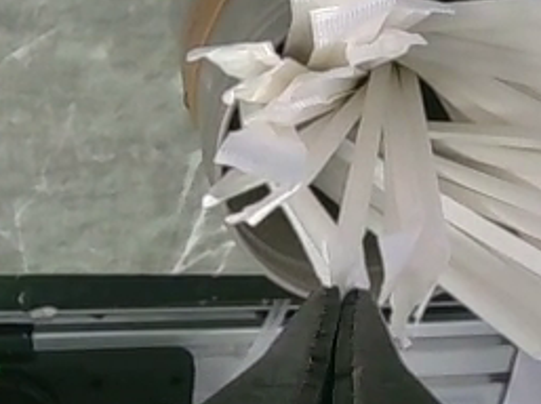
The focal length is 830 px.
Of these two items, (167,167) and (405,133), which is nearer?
(405,133)

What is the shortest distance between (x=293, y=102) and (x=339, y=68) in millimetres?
11

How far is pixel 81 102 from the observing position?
1.222 feet

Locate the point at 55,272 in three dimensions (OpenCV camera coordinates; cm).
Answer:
(-10.2, 3.4, 41.2)

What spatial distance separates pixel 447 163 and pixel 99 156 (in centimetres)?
18.5

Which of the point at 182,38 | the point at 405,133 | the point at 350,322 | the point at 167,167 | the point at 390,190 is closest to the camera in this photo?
the point at 350,322

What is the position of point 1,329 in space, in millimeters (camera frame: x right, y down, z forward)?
(-131, 63, 424)

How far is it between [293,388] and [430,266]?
9.0 centimetres

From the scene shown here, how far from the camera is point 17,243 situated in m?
0.400

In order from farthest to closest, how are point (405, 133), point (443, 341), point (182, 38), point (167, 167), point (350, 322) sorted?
point (443, 341)
point (167, 167)
point (182, 38)
point (405, 133)
point (350, 322)

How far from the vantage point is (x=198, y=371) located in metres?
0.459

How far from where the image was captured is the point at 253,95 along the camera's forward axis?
163mm

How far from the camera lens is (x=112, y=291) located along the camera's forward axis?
42.3cm

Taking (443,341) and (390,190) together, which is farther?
(443,341)

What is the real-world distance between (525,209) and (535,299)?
0.028 meters

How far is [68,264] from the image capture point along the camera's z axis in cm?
41.1

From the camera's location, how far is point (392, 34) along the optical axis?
15.7 centimetres

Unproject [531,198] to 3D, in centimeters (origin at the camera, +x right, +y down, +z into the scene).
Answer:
(7.6, -0.1, 23.4)

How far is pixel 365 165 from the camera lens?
0.698 ft

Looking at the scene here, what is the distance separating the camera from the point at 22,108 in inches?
14.56

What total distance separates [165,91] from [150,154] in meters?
0.032

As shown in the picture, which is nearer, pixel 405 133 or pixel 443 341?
pixel 405 133

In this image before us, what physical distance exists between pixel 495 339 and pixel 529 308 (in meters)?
0.277
